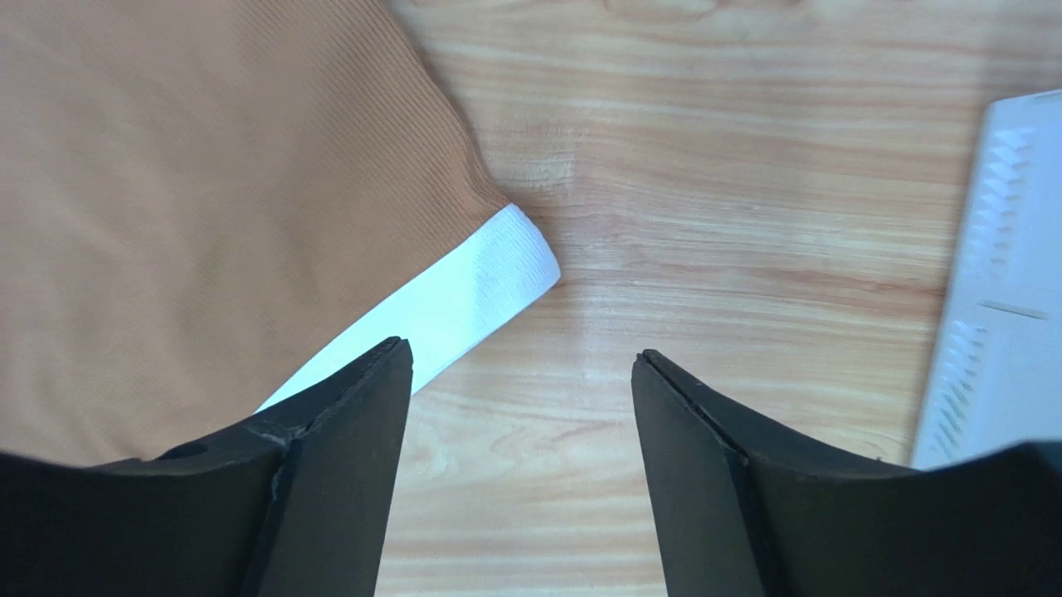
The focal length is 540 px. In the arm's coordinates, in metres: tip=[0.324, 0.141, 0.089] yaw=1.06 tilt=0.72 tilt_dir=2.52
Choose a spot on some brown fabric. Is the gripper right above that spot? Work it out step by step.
Brown fabric: at (245, 179)
Spot straight below the gripper: (508, 310)
Offset right in the image ~ -0.100 m
Offset up in the image ~ 0.054 m
Image right, in the arm's axes = (cos(yaw), sin(yaw)) = (cos(1.06), sin(1.06)) = (0.489, 0.872)
Image up, in the arm's axes = (-sin(yaw), cos(yaw)) = (-0.872, 0.489)
Move = offset right * image right + offset up * image up = -0.100 * (0.489, 0.872) + 0.054 * (-0.872, 0.489) = (-0.096, -0.061) m
Goal = tip + move = (0.324, 0.141) + (-0.096, -0.061) = (0.228, 0.080) m
Distance to move = sqrt((-0.096)**2 + (-0.061)**2) = 0.114 m
Lined up (within 0.02 m)? 0.114 >= 0.02, so no
